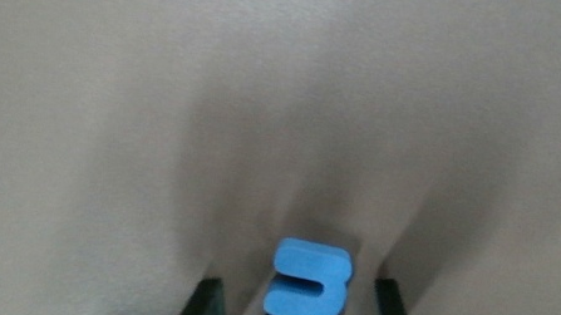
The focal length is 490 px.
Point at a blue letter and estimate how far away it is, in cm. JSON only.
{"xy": [305, 301], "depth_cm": 14.7}
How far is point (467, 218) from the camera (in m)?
0.152
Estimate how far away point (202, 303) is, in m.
0.140
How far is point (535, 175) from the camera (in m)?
0.151
